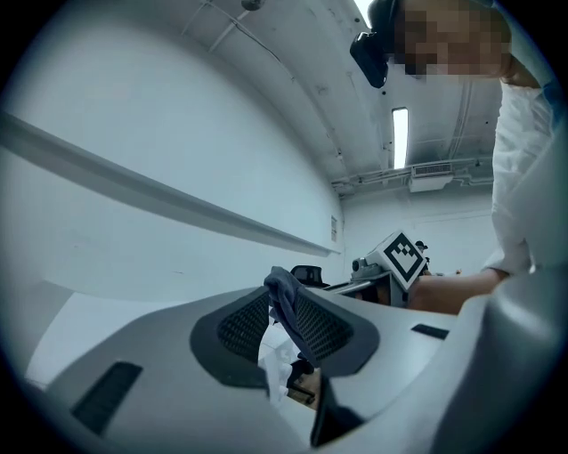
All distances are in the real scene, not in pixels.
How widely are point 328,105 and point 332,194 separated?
173.9 cm

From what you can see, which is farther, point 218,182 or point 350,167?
point 350,167

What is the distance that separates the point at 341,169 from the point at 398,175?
51.20 inches

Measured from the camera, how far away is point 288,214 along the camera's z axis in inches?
57.31

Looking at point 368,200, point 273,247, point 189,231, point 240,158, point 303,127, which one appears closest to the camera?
point 189,231

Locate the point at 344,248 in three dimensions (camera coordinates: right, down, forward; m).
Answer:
(1.443, 0.521, 3.002)

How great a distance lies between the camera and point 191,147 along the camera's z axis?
697 mm

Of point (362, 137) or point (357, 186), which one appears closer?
point (362, 137)

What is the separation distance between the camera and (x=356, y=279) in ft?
0.629

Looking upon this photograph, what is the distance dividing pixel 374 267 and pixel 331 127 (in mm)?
2322

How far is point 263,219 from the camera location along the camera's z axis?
1.170 m

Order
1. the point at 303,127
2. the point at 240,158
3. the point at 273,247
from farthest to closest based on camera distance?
the point at 303,127, the point at 273,247, the point at 240,158

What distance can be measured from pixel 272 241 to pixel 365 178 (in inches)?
95.30

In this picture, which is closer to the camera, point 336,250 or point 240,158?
point 240,158

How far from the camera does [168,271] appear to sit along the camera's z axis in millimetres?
670

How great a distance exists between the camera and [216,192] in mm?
843

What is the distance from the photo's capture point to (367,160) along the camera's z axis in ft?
7.268

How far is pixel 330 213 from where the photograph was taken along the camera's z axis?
256.2 centimetres

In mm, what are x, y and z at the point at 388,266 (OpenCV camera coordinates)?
(137, 53, 147)

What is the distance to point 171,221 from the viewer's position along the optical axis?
0.710 m

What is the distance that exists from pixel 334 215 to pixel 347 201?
0.867 meters

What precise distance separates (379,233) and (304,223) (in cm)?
207.0

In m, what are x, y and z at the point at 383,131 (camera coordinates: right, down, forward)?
(1.586, -1.527, 1.572)
